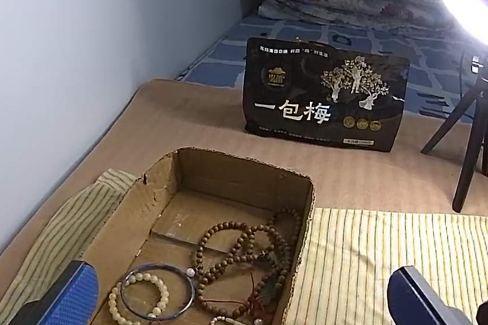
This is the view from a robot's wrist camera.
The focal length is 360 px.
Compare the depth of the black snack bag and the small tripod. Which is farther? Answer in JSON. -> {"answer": "black snack bag"}
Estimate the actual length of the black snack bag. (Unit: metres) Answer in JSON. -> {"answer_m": 0.238}
